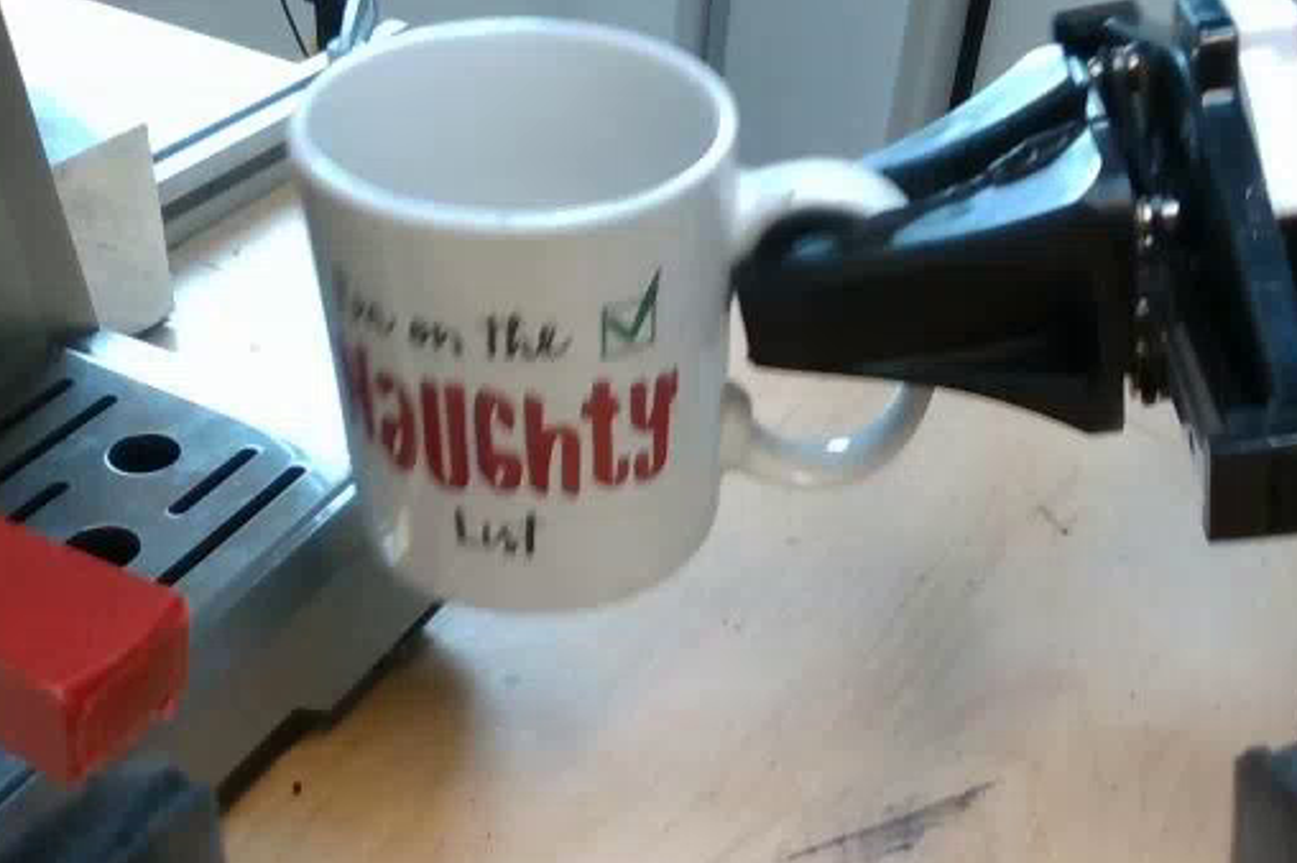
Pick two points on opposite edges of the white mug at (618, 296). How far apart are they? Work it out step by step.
True span: about 11.2 cm
Opposite edges: (564, 20), (673, 571)
Span in pixels = sqrt((673 - 564)^2 + (571 - 20)^2) = 562 px
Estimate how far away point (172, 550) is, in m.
0.39
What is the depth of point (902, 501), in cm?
53.5
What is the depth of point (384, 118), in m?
0.29
